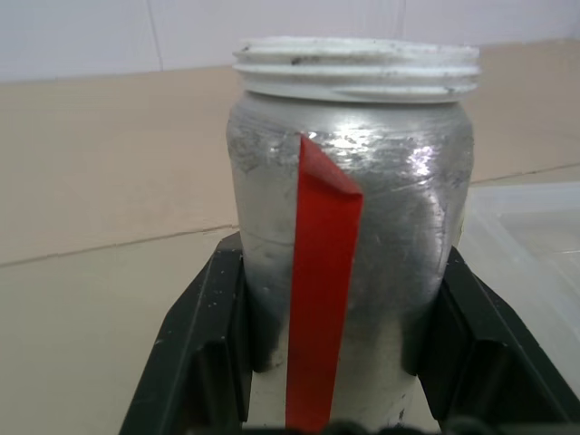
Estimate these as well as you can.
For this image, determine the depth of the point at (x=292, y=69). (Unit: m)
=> 0.055 metres.
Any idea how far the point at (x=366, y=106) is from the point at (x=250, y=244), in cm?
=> 3.1 centimetres.
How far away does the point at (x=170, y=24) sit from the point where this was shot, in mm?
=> 484 millimetres.
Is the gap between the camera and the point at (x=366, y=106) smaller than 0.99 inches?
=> Nope.
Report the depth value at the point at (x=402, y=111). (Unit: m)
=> 0.057 metres.
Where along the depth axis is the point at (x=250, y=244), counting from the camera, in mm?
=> 65 millimetres.
